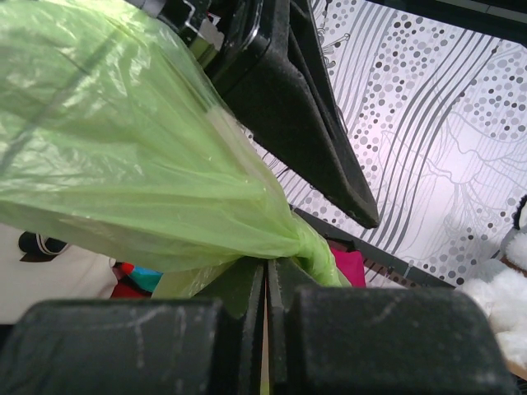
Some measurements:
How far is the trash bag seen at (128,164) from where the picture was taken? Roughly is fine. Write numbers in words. Eighty-three millimetres.
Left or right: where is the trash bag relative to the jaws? Left.
